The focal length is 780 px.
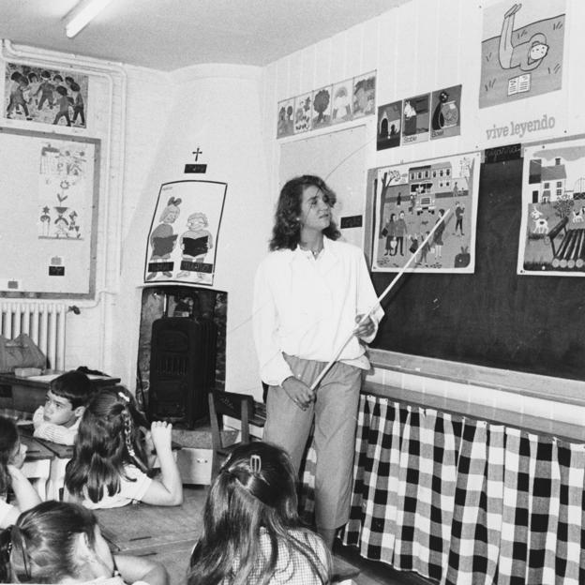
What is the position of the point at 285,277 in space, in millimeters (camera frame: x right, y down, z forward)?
(-31, -65, 3475)

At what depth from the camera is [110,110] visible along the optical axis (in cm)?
542

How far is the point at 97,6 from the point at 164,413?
2401 millimetres

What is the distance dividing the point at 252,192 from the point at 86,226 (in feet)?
4.13

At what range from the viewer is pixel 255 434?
432 cm

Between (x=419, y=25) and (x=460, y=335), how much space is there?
4.91 feet

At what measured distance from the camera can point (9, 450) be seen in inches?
97.4

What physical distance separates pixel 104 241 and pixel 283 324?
2457mm

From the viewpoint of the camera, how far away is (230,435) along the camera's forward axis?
4762 mm

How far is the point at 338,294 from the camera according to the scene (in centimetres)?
344

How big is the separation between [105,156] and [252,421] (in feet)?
7.67

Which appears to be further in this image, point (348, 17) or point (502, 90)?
point (348, 17)

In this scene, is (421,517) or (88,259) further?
(88,259)

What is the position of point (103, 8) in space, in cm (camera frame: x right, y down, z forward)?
(-103, -155, 426)

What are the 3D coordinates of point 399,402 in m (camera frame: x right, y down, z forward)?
(0.47, 0.48, 3.42)

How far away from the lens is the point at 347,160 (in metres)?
4.18

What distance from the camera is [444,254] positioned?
3482 mm

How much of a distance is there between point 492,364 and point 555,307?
396mm

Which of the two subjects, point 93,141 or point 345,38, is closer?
point 345,38

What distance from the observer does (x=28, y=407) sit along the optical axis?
464cm

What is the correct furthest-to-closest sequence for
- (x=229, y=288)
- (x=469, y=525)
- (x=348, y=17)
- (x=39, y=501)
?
(x=229, y=288) → (x=348, y=17) → (x=469, y=525) → (x=39, y=501)

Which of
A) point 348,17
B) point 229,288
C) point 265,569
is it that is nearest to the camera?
point 265,569

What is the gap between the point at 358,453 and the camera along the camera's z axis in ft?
11.9
